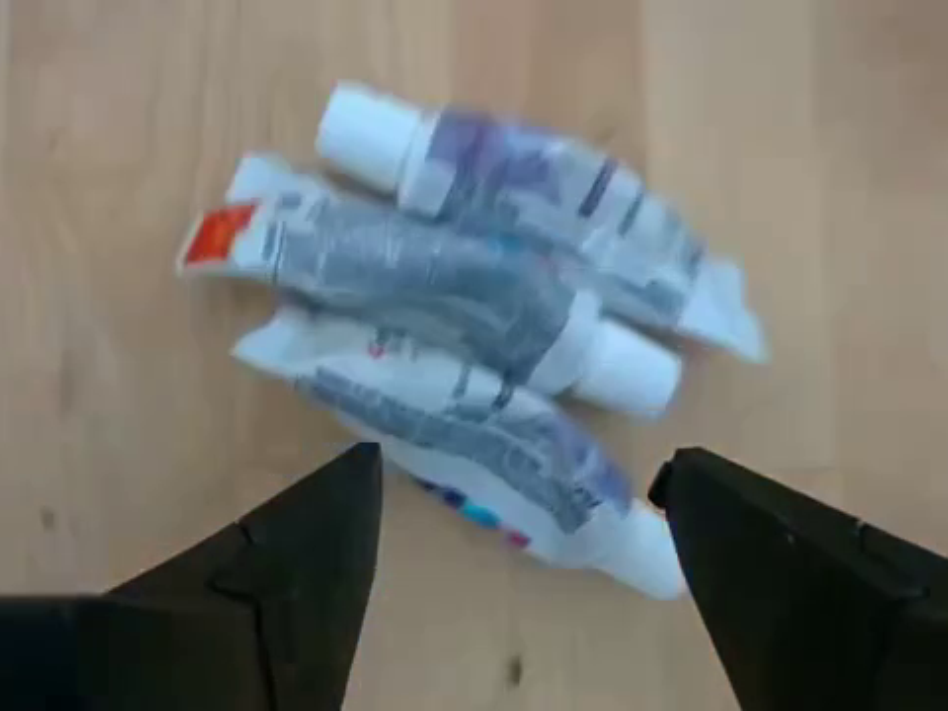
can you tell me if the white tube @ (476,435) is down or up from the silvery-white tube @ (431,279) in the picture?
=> Down
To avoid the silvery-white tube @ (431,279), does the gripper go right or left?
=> Right
